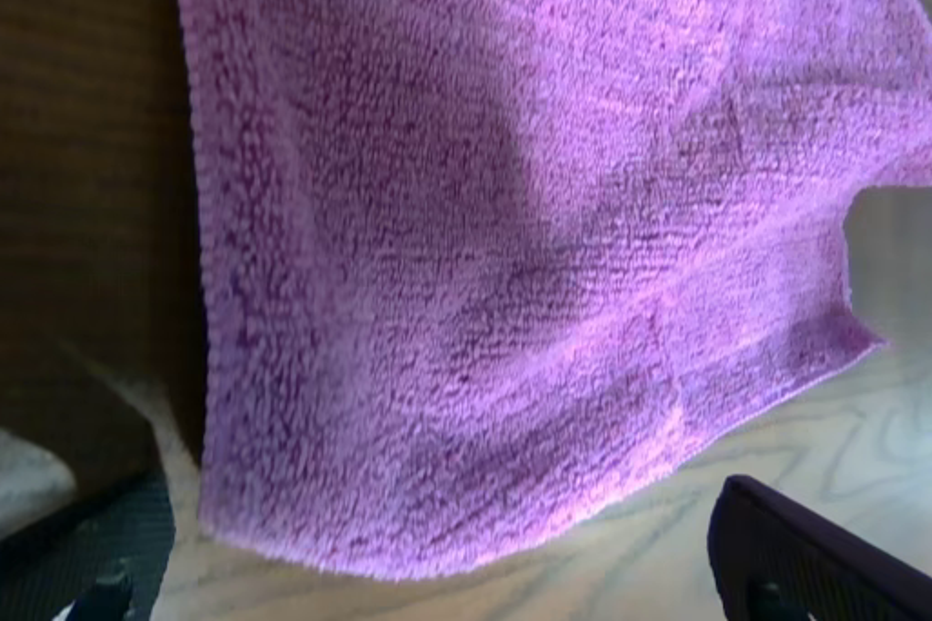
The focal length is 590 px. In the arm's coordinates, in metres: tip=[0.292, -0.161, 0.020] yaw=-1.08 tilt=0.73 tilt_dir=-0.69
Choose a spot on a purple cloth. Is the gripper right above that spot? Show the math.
Purple cloth: pixel (536, 160)
Where the gripper would land: (374, 466)
Error right in the image ≈ 0.052 m
Error up in the image ≈ 0.055 m
Image right, in the arm's axes = (cos(yaw), sin(yaw)) = (cos(-1.08), sin(-1.08)) = (0.471, -0.882)
Image up, in the arm's axes = (-sin(yaw), cos(yaw)) = (0.882, 0.471)
Move = error right × image right + error up × image up = 0.052 × (0.471, -0.882) + 0.055 × (0.882, 0.471) = (0.073, -0.020) m
New position = tip + move = (0.292, -0.161) + (0.073, -0.020) = (0.365, -0.181) m
Length of the move = √(0.073² + (-0.020)²) = 0.076 m
Lined up (within 0.02 m)? 0.076 ≥ 0.02, so no
